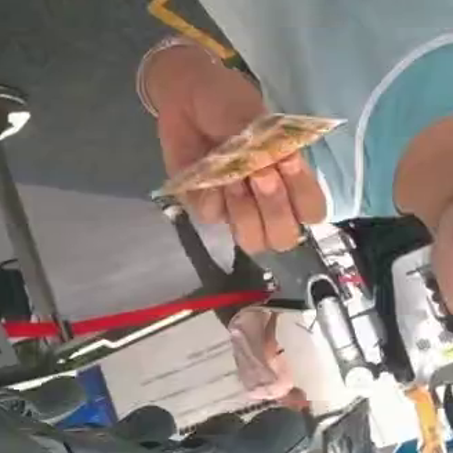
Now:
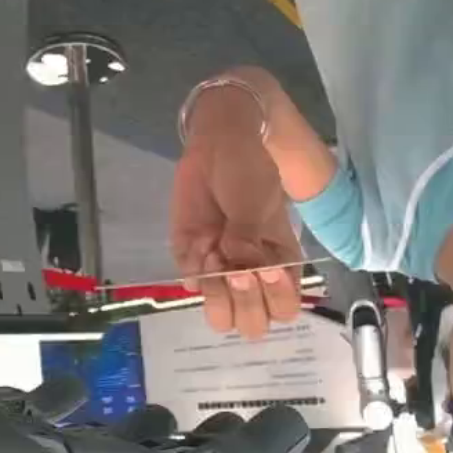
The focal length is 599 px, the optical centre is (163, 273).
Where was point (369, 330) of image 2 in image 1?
[330, 302]
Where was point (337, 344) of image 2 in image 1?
[297, 336]
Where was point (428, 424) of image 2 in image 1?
[409, 376]
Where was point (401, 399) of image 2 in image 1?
[377, 360]
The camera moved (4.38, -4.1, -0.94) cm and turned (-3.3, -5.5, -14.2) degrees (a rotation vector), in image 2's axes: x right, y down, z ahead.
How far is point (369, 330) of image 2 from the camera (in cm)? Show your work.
Same point in image 1: (330, 302)
Lens distortion: small
Without the rotation = (330, 302) rotated by (3.3, 5.5, 14.2) degrees = (384, 317)
Shift in x = 384 - 369 = 15 px
Pixels from centre = 384 - 163 = 221 px
Depth = (focal length · move right - pixels from centre · move ahead) / shift = (599 · 4.38 - 221 · (-0.94)) / 15 = (2623.62 - (-207.74)) / 15 = 2831.36 / 15 = 188.8 cm
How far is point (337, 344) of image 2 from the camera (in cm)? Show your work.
Same point in image 1: (297, 336)
Lens distortion: small
Without the rotation = (297, 336) rotated by (3.3, 5.5, 14.2) degrees = (341, 341)
Shift in x = 341 - 337 = 4 px, too small to triangulate
Depth by eye ≈ 829.9 cm
